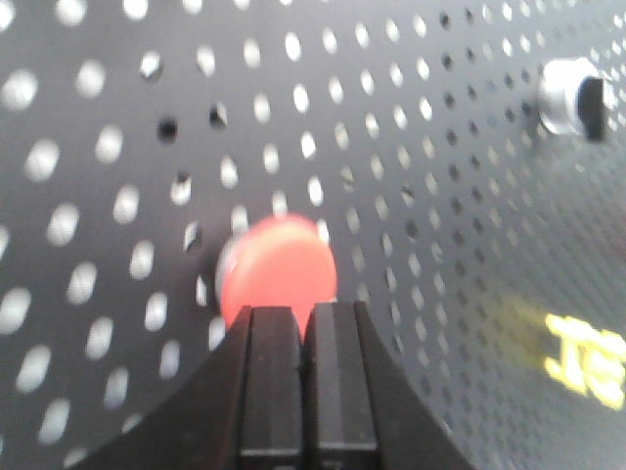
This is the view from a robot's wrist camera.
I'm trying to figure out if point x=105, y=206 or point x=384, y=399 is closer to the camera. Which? point x=384, y=399
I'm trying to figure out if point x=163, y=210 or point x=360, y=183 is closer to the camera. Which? point x=163, y=210
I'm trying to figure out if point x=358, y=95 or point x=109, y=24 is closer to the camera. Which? point x=109, y=24
